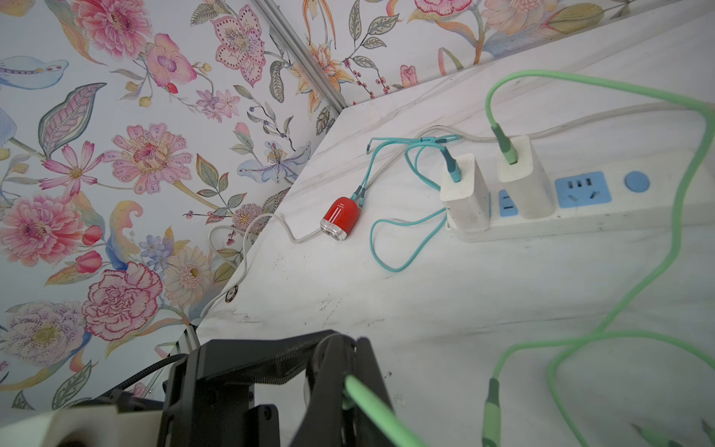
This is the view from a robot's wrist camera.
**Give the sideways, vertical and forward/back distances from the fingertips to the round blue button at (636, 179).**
right by 235 mm, up by 20 mm, forward by 135 mm

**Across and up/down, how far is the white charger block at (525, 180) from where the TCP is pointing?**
right by 143 mm, up by 19 mm

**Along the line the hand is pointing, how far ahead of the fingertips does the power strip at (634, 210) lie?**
117 mm

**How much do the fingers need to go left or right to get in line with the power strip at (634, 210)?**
right by 224 mm

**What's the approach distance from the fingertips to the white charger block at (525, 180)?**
134 mm

